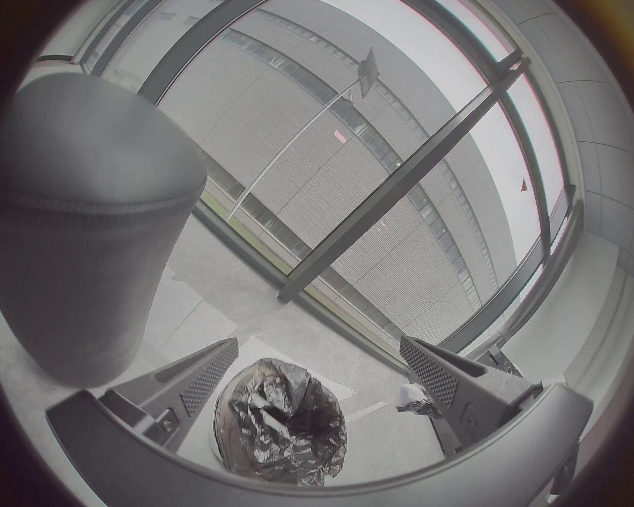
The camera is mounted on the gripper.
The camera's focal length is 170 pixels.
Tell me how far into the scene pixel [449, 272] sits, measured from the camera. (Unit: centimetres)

98.4 cm

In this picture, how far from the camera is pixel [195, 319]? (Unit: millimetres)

456 mm

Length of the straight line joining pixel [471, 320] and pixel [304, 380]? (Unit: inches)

67.4 in

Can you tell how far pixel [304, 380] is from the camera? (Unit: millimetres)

284 mm

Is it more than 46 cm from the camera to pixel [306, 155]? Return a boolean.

true

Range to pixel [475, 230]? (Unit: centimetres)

87.1 cm

